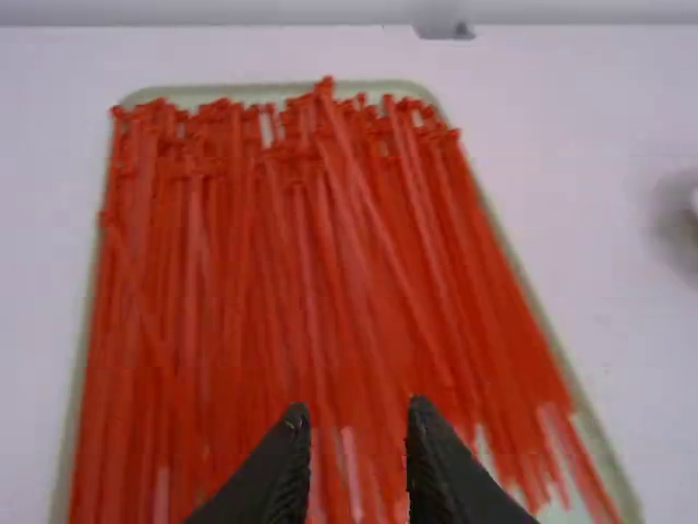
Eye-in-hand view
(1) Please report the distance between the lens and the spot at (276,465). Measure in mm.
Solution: 64 millimeters
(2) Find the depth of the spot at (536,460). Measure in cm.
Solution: 21.9 centimeters
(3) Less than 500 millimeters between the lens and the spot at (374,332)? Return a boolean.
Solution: true
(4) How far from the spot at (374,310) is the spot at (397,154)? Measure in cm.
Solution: 14.0 centimeters
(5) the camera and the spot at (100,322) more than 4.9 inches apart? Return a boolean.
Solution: true
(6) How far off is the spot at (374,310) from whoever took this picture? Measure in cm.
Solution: 25.4 centimeters
